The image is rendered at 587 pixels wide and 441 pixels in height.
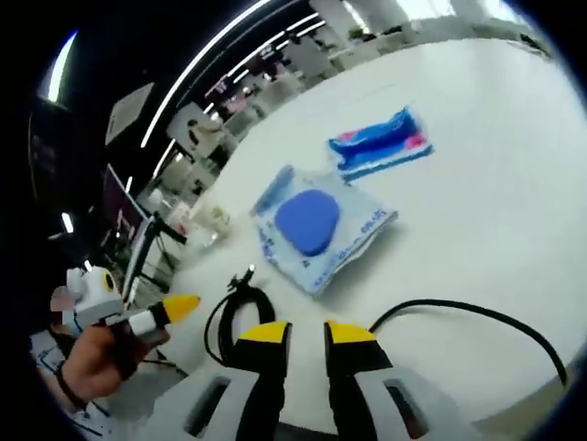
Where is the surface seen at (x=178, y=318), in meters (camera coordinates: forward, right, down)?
(0.175, -0.144, 0.104)

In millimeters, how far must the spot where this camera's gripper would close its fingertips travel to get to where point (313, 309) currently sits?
46

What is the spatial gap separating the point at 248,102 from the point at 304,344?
330.4 centimetres

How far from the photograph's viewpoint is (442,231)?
131 millimetres

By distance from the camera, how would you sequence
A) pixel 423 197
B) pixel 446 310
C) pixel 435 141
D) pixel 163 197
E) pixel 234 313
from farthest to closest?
pixel 163 197 → pixel 234 313 → pixel 435 141 → pixel 423 197 → pixel 446 310

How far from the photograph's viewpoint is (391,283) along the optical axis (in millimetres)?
139

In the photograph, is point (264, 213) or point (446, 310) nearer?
point (446, 310)

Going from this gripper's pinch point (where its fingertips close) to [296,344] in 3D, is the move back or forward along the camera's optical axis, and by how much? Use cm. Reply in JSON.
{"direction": "forward", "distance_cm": 3.0}

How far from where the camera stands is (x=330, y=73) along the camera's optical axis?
209.2 cm

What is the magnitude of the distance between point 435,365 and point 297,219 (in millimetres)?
212

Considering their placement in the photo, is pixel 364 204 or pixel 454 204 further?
pixel 364 204

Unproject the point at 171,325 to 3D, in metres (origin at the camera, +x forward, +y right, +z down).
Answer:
(0.343, -0.314, 0.230)

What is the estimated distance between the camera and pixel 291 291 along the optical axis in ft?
0.648

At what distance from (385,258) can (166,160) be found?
5.106 m

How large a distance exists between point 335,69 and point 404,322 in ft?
10.314

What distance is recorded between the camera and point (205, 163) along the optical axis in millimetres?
3335

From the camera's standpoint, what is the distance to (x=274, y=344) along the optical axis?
75mm

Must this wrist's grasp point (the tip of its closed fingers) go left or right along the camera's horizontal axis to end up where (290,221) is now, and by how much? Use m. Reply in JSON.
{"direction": "left", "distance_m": 0.026}

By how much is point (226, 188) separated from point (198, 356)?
0.498 m

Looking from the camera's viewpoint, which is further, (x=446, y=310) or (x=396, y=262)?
(x=396, y=262)

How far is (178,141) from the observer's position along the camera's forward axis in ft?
11.108

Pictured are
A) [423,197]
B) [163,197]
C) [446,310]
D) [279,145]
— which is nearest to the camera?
[446,310]

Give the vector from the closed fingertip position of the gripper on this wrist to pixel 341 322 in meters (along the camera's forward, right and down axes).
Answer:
(0.018, 0.022, 0.022)

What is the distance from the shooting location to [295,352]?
153 millimetres

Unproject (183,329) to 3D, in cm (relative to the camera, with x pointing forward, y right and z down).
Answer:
(29.6, -23.5, 19.9)

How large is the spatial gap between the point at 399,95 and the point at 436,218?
32.1cm

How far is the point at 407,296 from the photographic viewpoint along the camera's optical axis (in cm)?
12.5
